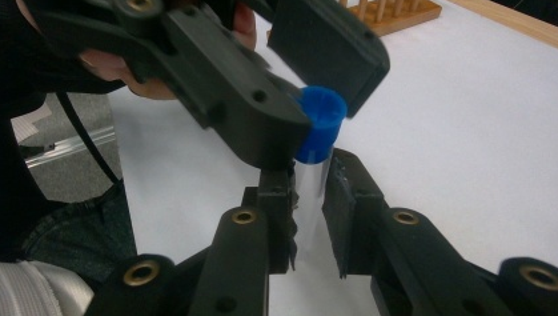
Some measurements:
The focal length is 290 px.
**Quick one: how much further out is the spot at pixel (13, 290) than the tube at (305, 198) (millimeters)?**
approximately 110 millimeters

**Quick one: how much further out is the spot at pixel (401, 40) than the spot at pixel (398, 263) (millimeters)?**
approximately 313 millimeters

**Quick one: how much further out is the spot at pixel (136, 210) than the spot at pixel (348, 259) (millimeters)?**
approximately 152 millimeters

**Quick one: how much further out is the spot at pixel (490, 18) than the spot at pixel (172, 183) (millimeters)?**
approximately 183 millimeters

